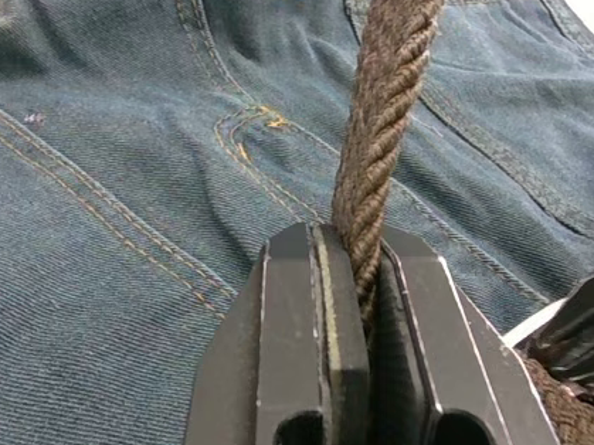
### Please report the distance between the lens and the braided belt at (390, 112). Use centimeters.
Close to 7.4 cm.

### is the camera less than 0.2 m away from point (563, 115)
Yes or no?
no

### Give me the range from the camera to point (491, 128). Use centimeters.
The camera is 25.1 cm from point (491, 128).

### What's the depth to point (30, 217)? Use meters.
0.159 m, roughly.

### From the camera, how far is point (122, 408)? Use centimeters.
Looks like 12.1 cm.

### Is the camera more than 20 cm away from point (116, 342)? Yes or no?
no

